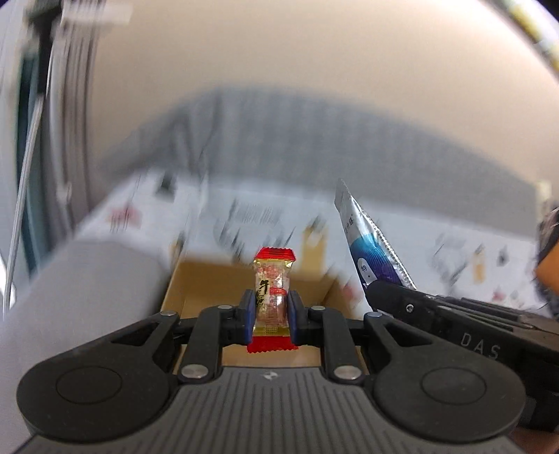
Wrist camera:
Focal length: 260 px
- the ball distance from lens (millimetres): not in the image
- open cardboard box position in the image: (206,279)
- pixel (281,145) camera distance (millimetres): 625
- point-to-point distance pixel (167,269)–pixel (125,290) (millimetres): 104
